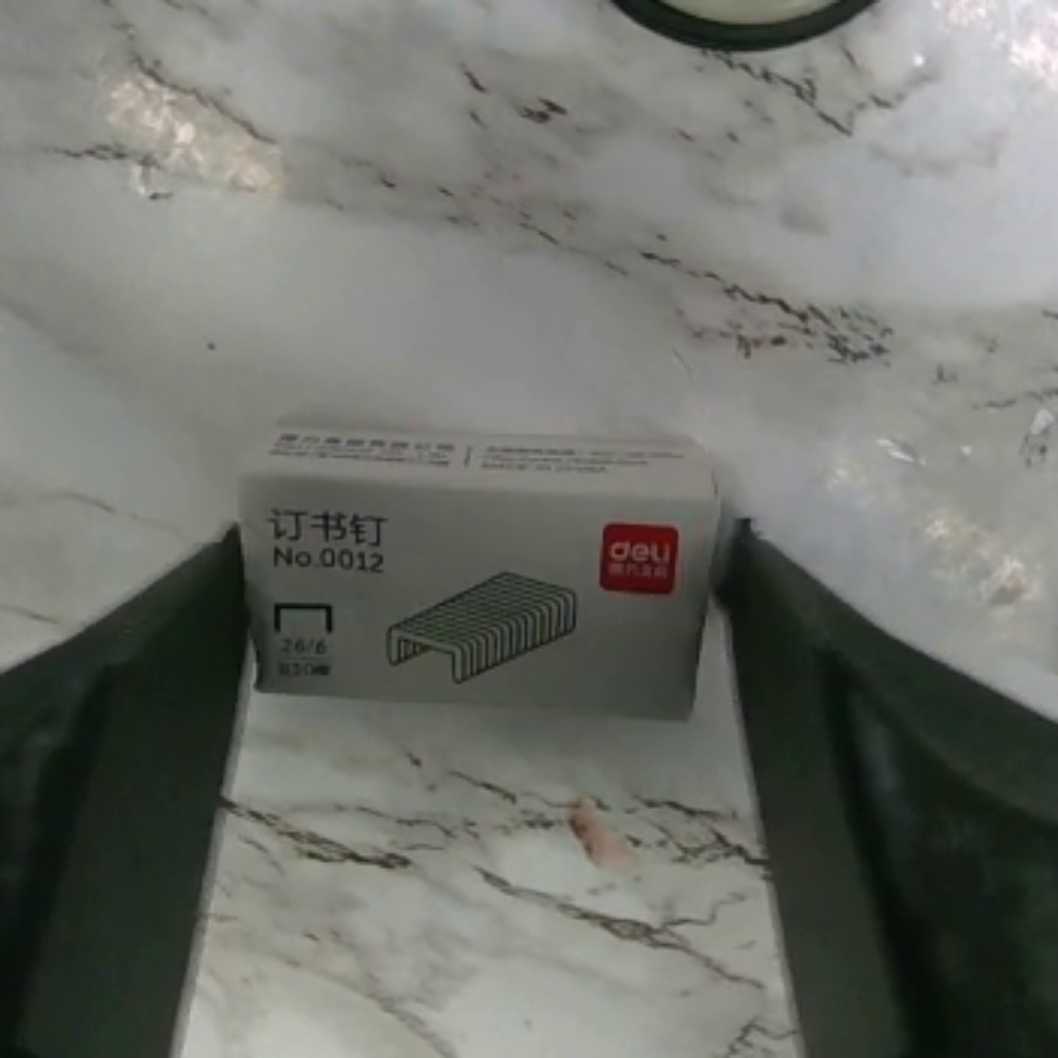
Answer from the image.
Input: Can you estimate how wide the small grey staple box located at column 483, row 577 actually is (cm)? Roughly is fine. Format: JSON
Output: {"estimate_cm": 3}
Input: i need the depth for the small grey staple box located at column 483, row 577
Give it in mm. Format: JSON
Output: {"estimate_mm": 137}
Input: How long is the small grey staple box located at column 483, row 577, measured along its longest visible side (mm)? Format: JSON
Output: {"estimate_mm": 55}
